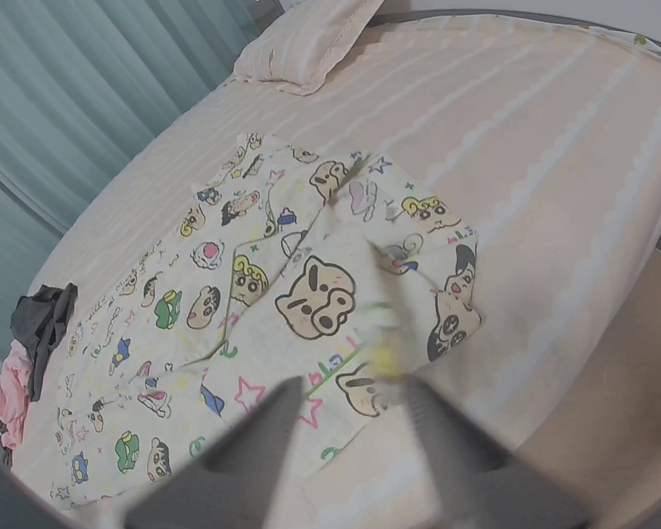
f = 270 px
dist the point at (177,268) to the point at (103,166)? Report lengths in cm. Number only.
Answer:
146.4
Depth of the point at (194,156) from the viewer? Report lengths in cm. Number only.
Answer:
54.6
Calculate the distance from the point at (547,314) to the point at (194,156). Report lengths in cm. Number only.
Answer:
66.5
